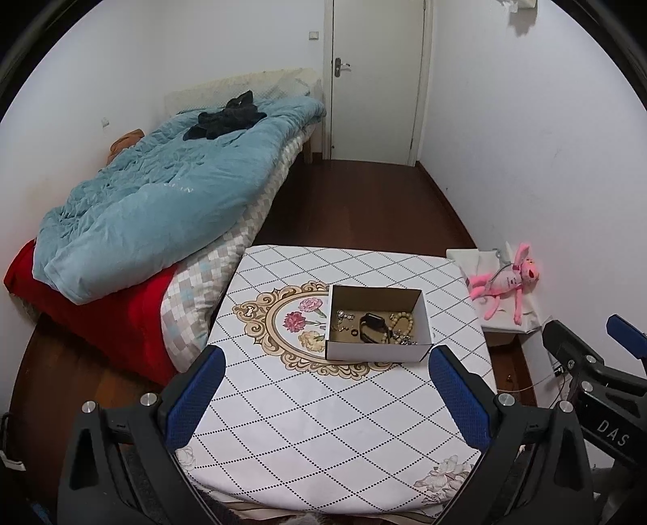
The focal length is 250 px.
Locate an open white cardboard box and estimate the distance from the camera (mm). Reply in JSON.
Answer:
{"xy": [421, 307], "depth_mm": 444}

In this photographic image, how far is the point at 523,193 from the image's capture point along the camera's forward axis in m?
0.785

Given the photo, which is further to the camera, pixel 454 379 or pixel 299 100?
pixel 299 100

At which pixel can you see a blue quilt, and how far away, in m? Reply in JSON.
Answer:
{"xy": [154, 194], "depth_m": 0.488}

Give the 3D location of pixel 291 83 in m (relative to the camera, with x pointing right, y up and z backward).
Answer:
(-0.285, 1.595, -1.620)

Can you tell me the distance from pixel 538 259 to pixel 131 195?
1401 millimetres

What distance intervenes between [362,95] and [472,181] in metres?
1.301

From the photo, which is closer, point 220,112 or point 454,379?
point 454,379

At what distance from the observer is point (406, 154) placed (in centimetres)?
218.2

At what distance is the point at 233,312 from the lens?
19.49 inches

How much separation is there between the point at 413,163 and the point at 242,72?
1.908m

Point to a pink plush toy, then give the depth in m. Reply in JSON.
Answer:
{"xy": [506, 283], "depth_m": 0.805}

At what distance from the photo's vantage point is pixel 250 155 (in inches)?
30.95

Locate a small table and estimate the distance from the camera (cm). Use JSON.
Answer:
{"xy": [324, 424], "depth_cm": 34.5}

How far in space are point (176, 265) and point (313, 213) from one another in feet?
3.805

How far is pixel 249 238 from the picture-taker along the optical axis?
2.346ft

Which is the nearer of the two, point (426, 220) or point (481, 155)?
point (481, 155)

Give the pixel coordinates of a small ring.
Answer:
[355, 332]

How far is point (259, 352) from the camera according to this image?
0.434 metres

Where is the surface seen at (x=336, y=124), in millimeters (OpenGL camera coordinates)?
(101, 1400, -2018)

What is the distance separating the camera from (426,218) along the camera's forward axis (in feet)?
5.230

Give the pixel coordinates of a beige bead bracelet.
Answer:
[404,321]

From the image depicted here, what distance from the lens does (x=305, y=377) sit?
40.4cm
